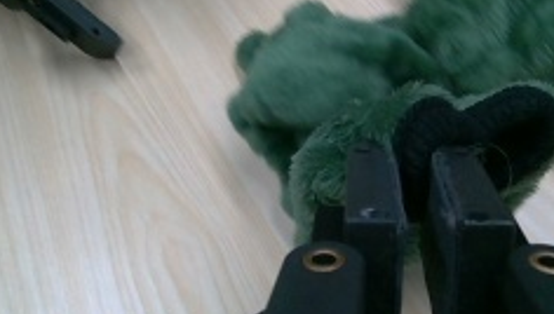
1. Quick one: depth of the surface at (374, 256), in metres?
0.075 m
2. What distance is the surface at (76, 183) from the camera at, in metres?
0.229 m
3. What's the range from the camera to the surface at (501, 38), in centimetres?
18.3 cm
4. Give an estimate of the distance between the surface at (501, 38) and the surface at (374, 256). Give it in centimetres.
14.3 cm
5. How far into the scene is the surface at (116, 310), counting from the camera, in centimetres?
19.3 cm
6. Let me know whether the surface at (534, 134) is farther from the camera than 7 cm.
Yes
